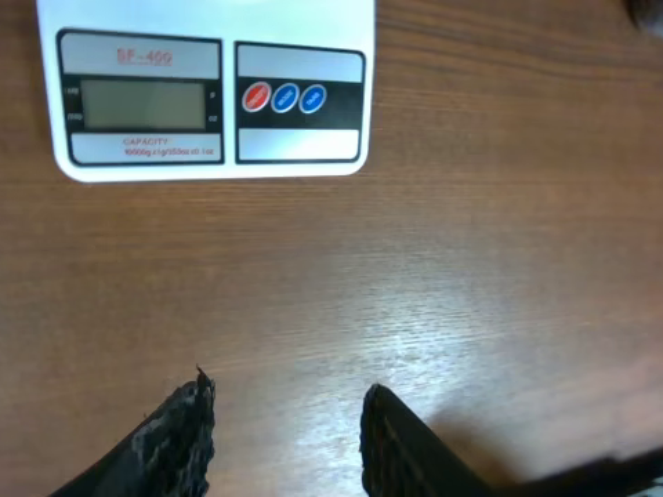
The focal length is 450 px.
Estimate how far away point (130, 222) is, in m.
0.221
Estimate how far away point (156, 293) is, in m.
0.230
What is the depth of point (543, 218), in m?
0.314
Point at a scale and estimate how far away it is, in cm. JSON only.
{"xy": [206, 89], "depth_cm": 20.6}
